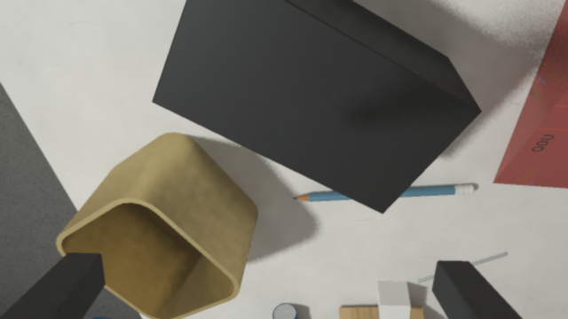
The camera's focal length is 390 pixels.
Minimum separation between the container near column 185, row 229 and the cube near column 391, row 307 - 13.5 cm
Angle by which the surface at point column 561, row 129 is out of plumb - 69 degrees
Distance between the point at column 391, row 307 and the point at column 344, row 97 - 24.3 cm
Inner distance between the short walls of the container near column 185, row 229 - 10.6 cm
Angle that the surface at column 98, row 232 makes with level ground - 90 degrees
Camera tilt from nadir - 36 degrees
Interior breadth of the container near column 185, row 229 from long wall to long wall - 9.3 cm
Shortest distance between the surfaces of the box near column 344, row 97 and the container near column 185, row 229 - 6.6 cm
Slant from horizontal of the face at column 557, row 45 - 90 degrees
